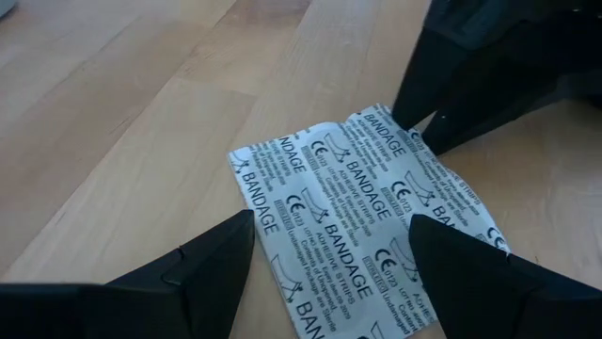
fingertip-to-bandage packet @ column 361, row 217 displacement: Right 0.008 meters; up 0.010 meters; back 0.012 meters
